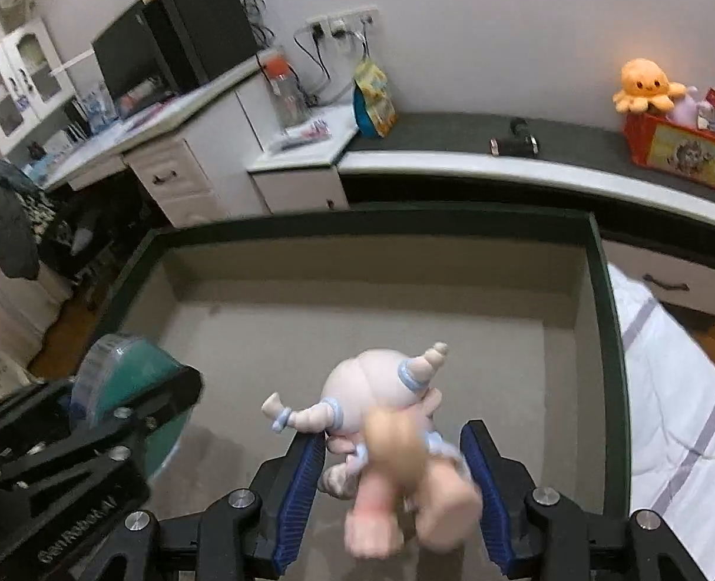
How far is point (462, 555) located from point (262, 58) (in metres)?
1.285

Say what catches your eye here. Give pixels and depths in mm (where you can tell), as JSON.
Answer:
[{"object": "box floor", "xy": [254, 336], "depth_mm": 216}, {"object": "blue dress", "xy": [390, 437]}, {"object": "white striped bedspread", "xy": [685, 406], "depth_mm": 116}]

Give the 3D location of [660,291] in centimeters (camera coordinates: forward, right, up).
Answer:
(74.6, 82.7, 2.9)

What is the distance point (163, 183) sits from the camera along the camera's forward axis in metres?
0.959

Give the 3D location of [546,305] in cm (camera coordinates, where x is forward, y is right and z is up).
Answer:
(17.4, 10.0, -0.6)

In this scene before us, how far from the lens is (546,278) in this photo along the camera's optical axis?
0.554ft

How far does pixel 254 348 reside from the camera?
210 mm

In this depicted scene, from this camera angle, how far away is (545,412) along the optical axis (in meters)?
0.140

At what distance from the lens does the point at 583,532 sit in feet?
0.168

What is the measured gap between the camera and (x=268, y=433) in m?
0.171

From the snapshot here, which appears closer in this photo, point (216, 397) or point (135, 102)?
point (216, 397)

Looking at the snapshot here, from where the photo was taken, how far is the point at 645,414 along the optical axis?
123 millimetres

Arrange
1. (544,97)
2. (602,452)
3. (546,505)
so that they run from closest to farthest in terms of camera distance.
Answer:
(546,505) < (602,452) < (544,97)

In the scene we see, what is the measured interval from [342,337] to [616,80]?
108.8cm

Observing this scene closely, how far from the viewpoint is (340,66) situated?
103.2 centimetres

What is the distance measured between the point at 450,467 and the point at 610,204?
846 mm

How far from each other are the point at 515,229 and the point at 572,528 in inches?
5.42

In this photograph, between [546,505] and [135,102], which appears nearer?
[546,505]
